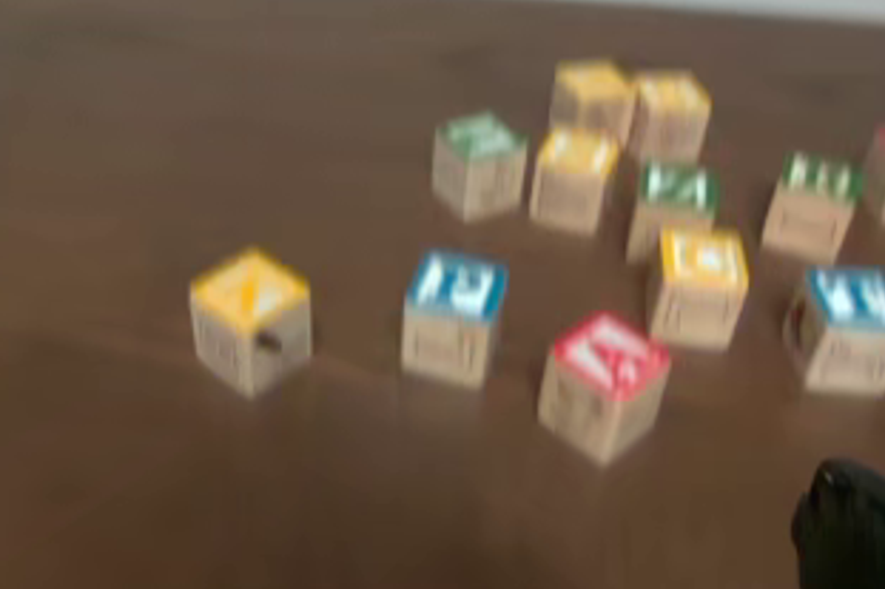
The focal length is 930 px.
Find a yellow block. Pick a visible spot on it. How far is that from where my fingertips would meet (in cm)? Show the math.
Where the fingertips would meet: at (370, 513), depth ≈ 9.5 cm
Yellow block: at (248, 288), depth ≈ 31.2 cm
Ahead = object depth - fingertip depth = 31.2 - 9.5 = 21.7 cm
Right of the fingertips ≈ -4.3 cm
Down from the fingertips ≈ 0.1 cm
Straight-line distance = √(ahead² + right² + down²) = √(21.7² + (-4.3)² + 0.1²) = 22.1 cm
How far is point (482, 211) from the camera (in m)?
0.401
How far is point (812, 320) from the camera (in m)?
0.320
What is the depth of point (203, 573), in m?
0.259
